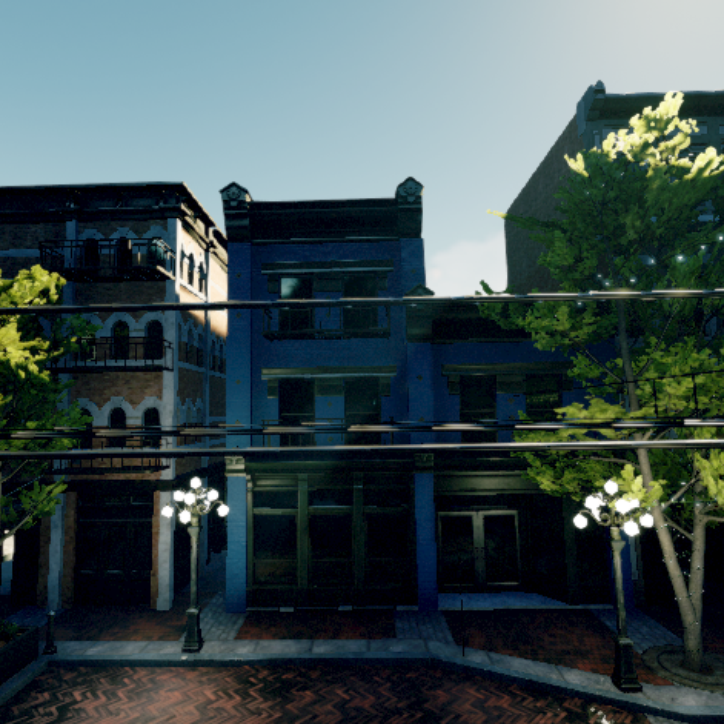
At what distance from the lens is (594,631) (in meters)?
11.7

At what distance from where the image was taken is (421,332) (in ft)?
43.9

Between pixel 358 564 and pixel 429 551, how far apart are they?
6.24ft

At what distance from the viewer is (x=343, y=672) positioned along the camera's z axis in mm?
10102

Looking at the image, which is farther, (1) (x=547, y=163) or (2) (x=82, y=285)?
(1) (x=547, y=163)

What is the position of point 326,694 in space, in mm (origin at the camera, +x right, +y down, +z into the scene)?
(-683, 6249, 9335)

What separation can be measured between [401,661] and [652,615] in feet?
22.1

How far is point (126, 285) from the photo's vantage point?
14.2 meters

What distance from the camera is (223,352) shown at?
19.3 metres

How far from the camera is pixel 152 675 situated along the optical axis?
10.0m

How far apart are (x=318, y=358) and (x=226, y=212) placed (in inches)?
188

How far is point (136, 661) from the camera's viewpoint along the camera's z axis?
10382 mm

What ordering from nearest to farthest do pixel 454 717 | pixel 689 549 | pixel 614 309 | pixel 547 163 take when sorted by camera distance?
pixel 454 717, pixel 614 309, pixel 689 549, pixel 547 163

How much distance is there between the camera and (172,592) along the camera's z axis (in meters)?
13.4

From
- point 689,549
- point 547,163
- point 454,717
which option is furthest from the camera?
point 547,163

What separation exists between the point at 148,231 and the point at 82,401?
5.29 metres

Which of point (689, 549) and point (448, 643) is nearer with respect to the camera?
point (448, 643)

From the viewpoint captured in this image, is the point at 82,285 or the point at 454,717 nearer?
the point at 454,717

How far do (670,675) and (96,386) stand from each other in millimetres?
15121

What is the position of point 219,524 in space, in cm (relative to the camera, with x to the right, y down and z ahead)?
(-557, 629, 1899)

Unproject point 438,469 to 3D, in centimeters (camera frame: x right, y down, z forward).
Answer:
(203, 286, 1323)

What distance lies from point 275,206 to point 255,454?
42.5 ft

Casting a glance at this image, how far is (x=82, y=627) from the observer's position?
12.1 m
